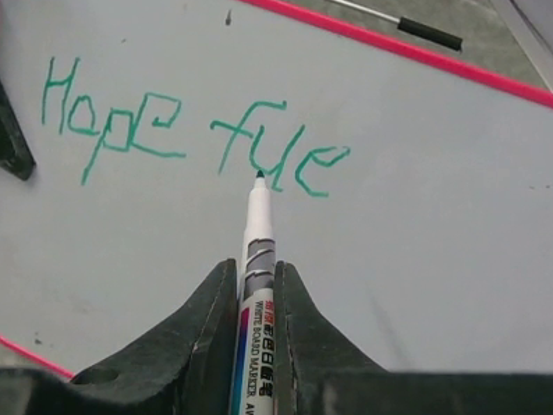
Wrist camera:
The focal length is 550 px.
Tell me which of the point at (82, 80) and the point at (11, 343) sits nearer to the lens. The point at (82, 80)
Measure the straight-line distance from the point at (467, 165) to the point at (11, 343). Roughly is fine. 343 mm
checking depth order, the point at (131, 198) or the point at (135, 350) nearer the camera? The point at (135, 350)
Find the real distance, not the image one, between the point at (131, 198) and the point at (135, 350). Roughly is fine. 252 mm
